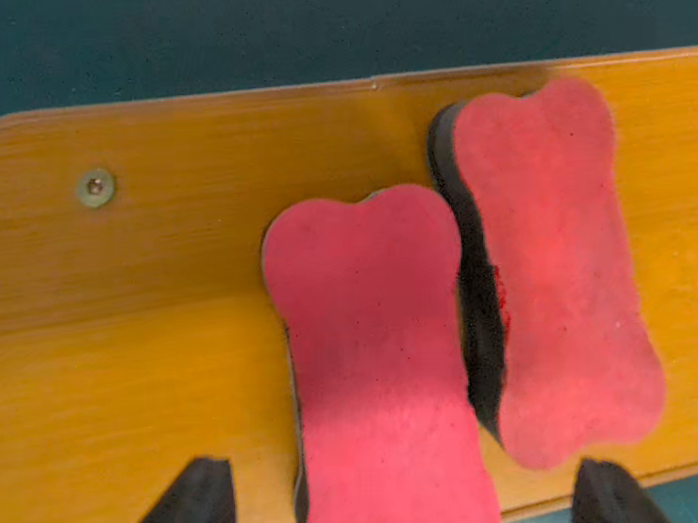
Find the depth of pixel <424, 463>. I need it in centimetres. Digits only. 12.6
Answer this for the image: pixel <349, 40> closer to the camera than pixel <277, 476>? nope
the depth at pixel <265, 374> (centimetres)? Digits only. 17.0
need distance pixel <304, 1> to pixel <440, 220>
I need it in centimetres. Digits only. 17.9
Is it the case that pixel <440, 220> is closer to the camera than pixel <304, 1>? yep
